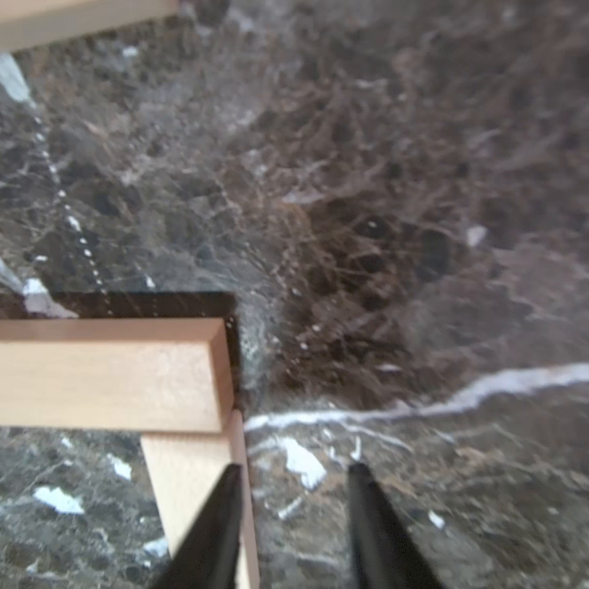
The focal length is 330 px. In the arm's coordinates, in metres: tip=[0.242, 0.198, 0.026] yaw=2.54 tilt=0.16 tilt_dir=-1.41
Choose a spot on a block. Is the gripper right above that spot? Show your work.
Block: pixel (141, 375)
Spot straight below the gripper: (302, 431)
Gap right in the picture: about -0.044 m
Gap up in the picture: about 0.028 m
Picture right, in the arm's axes = (cos(yaw), sin(yaw)) = (cos(2.54), sin(2.54)) = (-0.824, 0.566)
Picture up, in the arm's axes = (-sin(yaw), cos(yaw)) = (-0.566, -0.824)
Move = gap right * picture right + gap up * picture up = -0.044 * (-0.824, 0.566) + 0.028 * (-0.566, -0.824) = (0.020, -0.048) m
Target = tip + move = (0.242, 0.198) + (0.020, -0.048) = (0.262, 0.150) m
Length of the move = sqrt(0.020^2 + (-0.048)^2) = 0.052 m
Lined up (within 0.02 m)? 0.052 >= 0.02, so no
